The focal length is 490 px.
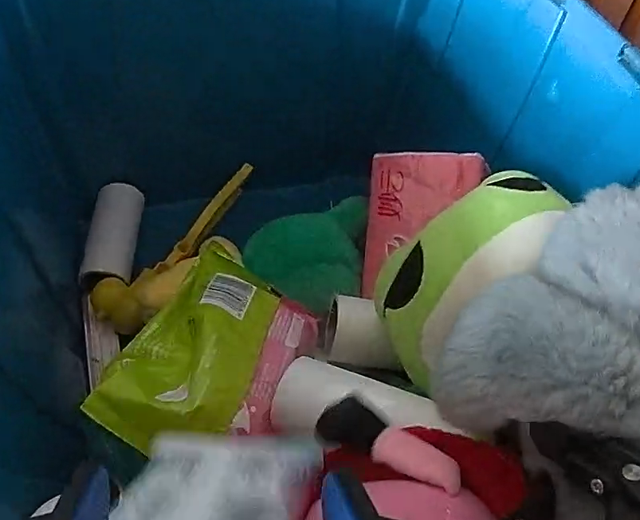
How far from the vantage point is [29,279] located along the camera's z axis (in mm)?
254

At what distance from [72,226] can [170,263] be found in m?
0.10

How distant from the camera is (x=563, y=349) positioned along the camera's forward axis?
0.14 m

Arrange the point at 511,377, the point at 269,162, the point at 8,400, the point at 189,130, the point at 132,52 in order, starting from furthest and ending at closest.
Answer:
the point at 269,162
the point at 189,130
the point at 132,52
the point at 8,400
the point at 511,377

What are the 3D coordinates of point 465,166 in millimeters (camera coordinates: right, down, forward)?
(103, -67, 330)

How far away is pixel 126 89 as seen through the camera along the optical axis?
0.35 m

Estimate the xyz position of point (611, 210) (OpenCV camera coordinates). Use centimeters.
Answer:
(10.4, -2.2, 15.1)

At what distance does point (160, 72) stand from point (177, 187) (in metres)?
0.12

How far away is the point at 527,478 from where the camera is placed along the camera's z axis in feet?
0.45

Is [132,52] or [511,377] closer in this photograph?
[511,377]

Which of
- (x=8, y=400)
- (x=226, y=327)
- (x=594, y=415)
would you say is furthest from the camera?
(x=226, y=327)

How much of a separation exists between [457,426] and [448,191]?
0.20 metres

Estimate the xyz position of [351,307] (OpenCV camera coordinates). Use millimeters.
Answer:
(21, 30, 313)

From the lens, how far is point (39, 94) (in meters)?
0.31

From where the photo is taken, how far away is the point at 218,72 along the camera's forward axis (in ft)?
1.21

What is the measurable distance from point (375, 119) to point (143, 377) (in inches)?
13.34

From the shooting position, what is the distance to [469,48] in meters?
0.35

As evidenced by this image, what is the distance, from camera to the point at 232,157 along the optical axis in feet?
1.45

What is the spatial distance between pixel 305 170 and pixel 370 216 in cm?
14.3

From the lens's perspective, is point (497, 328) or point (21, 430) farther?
point (21, 430)

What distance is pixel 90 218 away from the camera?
0.41 meters

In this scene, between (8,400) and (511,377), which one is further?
(8,400)

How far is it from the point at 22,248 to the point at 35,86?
0.14 m
